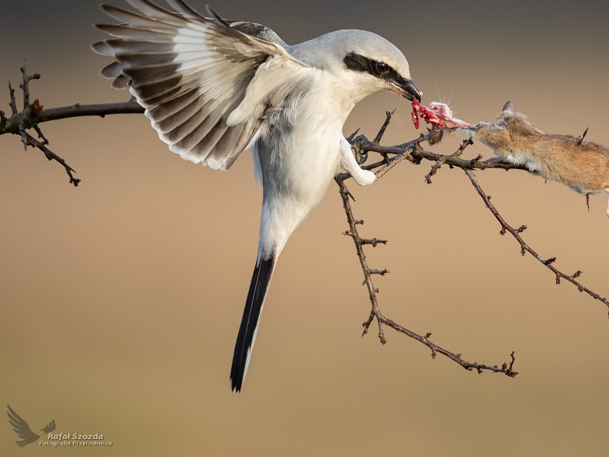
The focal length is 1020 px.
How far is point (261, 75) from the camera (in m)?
0.63
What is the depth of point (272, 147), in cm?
68.5
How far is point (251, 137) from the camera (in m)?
0.68
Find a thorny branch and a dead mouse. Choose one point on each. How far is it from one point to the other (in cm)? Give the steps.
Thorny branch: at (375, 299), depth ≈ 61.4 cm
Dead mouse: at (561, 157), depth ≈ 64.1 cm
Gap across the image ≈ 14.5 cm
Depth gap = 64.1 - 61.4 = 2.7 cm
Distance = √(gap across the image² + depth gap²) = √(14.5² + 2.7²) = 14.7 cm
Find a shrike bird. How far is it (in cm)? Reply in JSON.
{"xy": [250, 107], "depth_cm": 65.9}
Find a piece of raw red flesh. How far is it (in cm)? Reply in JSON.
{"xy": [434, 115], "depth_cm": 71.1}
